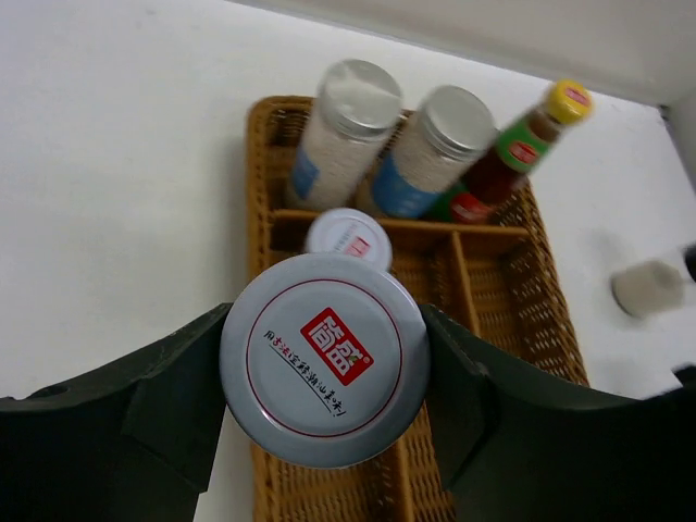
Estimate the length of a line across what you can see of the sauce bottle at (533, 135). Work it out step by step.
Real size ≈ 15.1 cm
Opposite edges: (453, 221), (580, 85)
Apparent size = √((580 - 453)² + (221 - 85)²) = 186 px
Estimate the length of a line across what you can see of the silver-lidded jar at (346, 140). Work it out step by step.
Real size ≈ 5.6 cm
Opposite edges: (306, 126), (378, 151)
Apparent size = √((378 - 306)² + (151 - 126)²) = 76 px
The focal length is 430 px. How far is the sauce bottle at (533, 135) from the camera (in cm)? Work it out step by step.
Depth = focal length × real size / apparent size = 430 × 15.1 / 186 = 34.9 cm
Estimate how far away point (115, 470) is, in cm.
7.1
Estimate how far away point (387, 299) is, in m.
0.12
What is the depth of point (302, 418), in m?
0.11
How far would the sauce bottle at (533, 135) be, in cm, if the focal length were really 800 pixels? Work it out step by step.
Depth = focal length × real size / apparent size = 800 × 15.1 / 186 = 64.9 cm
